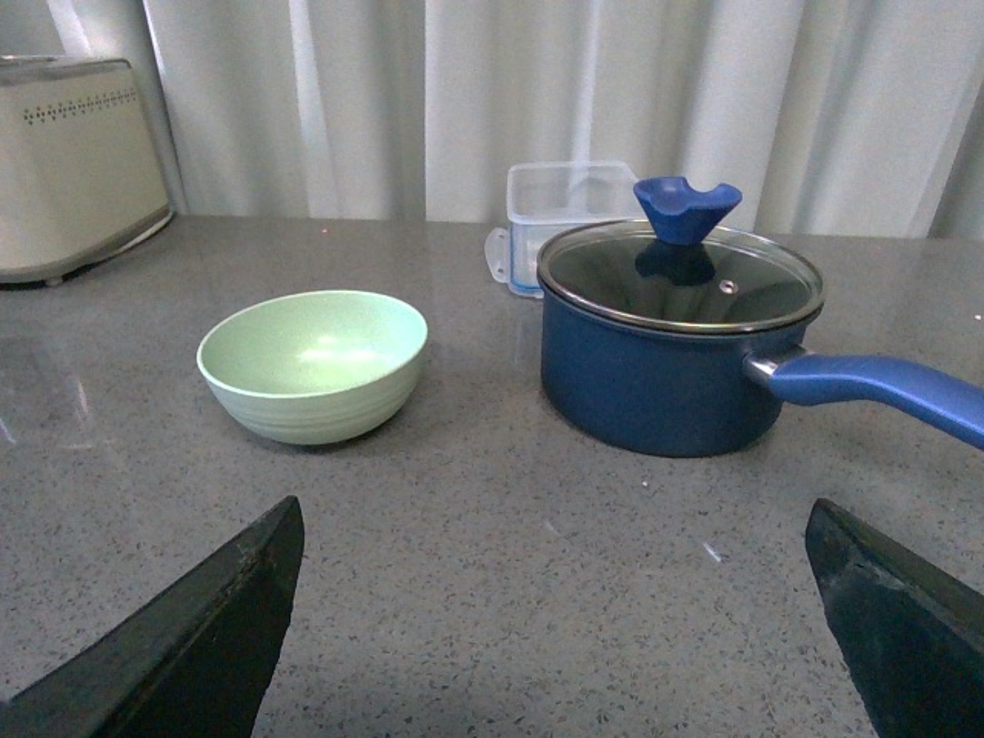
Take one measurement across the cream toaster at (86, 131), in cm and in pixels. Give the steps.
True span ≈ 20.4 cm
Edges: (86, 59), (86, 265)
Span in pixels = 265 − 59 = 206 px
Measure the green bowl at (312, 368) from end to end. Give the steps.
True span ≈ 12.2 cm
Edges: (199, 367), (420, 367)
Span in pixels = 420 − 199 = 221 px
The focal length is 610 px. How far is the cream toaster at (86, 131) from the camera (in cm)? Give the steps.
Distance from the camera = focal length × true span / span in pixels = 610 × 20.4 / 206 = 60.4 cm
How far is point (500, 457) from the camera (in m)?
0.356
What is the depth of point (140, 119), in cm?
67.4
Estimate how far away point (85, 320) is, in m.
0.515
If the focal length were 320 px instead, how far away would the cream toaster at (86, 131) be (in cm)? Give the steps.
Distance from the camera = focal length × true span / span in pixels = 320 × 20.4 / 206 = 31.7 cm
